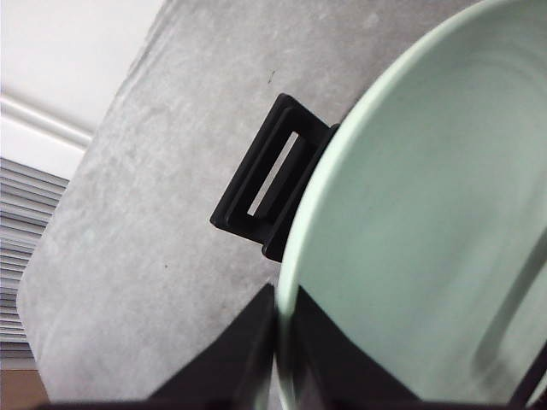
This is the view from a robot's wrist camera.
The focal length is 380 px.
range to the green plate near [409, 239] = 0.147 m
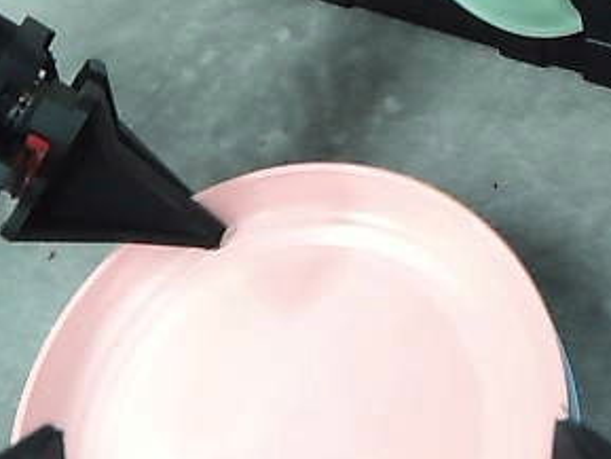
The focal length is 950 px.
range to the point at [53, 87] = 0.331 m
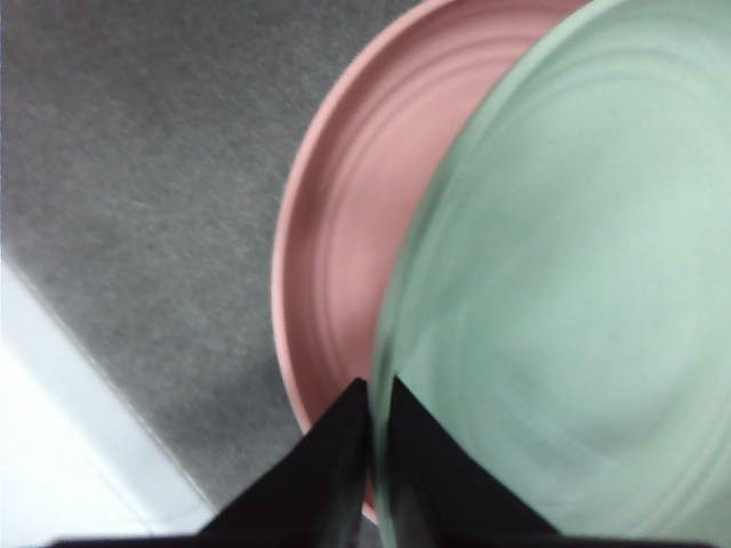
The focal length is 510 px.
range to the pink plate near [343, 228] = 0.171 m
